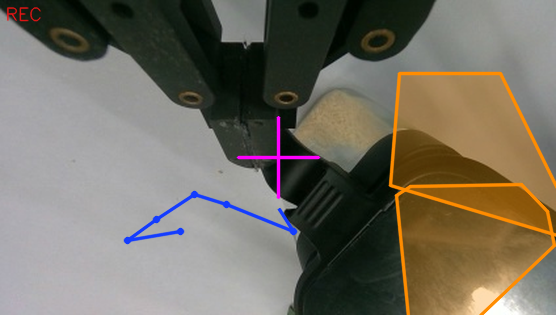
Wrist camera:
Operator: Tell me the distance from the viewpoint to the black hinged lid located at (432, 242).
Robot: about 3.9 inches
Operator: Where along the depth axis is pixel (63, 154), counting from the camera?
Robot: about 5.8 inches
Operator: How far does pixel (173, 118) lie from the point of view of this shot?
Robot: about 5.9 inches
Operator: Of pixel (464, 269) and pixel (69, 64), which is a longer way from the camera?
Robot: pixel (69, 64)
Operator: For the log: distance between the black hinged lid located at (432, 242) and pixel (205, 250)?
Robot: about 5.9 inches
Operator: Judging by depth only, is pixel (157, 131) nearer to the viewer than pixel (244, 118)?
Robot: no
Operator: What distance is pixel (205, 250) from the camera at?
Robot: about 7.8 inches
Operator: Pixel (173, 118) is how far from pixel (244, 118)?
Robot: about 3.4 inches
